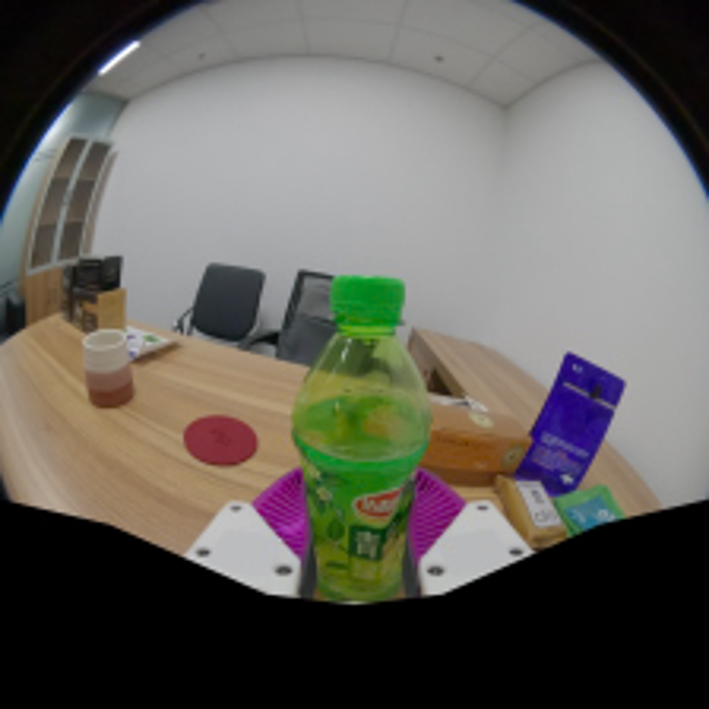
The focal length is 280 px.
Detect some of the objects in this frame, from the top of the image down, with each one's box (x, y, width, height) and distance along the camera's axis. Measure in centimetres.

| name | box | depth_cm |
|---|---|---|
| black office chair | [174, 263, 92, 82] | 128.6 |
| black office chair | [241, 269, 95, 98] | 105.8 |
| purple pouch | [516, 354, 108, 143] | 27.4 |
| brown wooden box | [421, 402, 111, 85] | 27.5 |
| red round coaster | [184, 415, 72, 50] | 27.2 |
| yellow snack packet | [497, 475, 70, 73] | 22.0 |

